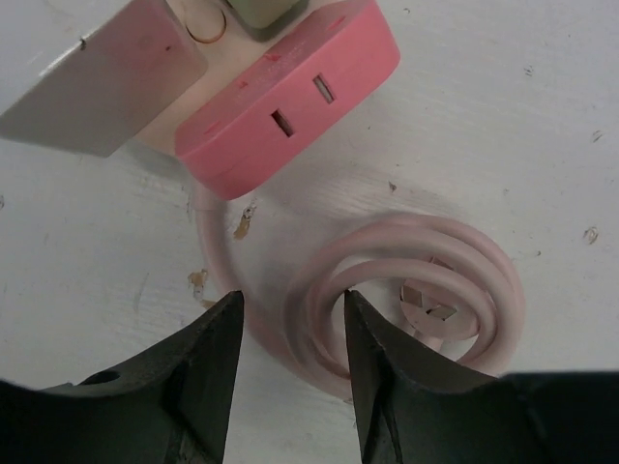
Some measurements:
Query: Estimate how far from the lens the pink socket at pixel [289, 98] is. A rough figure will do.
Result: approx. 3in
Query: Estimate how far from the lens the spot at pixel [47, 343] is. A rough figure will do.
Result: approx. 7in
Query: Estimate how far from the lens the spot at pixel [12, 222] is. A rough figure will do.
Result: approx. 7in
